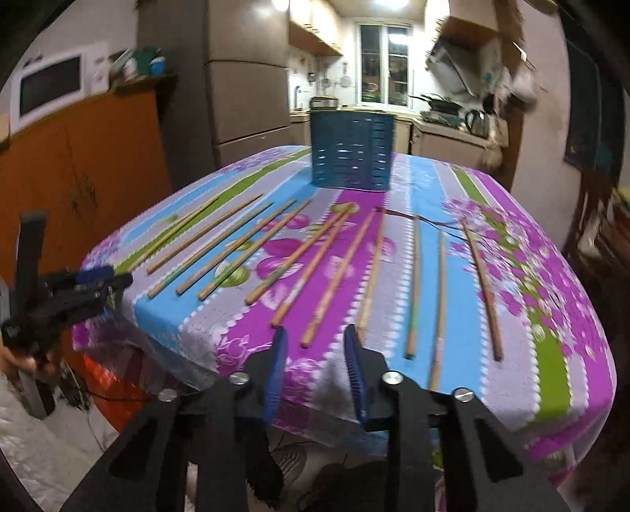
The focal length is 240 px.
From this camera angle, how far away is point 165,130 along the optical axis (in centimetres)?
82.4

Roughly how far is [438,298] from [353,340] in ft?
0.42

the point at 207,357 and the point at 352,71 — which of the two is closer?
the point at 207,357

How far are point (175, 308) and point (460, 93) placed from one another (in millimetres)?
2705

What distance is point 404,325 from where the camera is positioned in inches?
6.89

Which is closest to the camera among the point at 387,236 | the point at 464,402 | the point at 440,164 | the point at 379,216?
the point at 464,402

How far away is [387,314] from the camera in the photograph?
18.6cm

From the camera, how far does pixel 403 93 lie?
101.04 inches

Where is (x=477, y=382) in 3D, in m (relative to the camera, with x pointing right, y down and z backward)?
(0.115, 0.079, -0.127)

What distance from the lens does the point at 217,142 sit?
78.2cm

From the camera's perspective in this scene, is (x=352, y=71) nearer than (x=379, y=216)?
No

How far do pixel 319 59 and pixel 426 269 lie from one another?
3.58 m

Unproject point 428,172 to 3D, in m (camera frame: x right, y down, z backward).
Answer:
(0.283, -0.237, -0.516)

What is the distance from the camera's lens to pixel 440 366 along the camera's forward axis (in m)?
0.14

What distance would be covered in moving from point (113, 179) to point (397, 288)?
0.94m

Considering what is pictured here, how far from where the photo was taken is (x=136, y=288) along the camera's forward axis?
217 millimetres

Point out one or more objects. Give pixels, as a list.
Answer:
- microwave [54,89]

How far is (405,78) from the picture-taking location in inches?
95.13
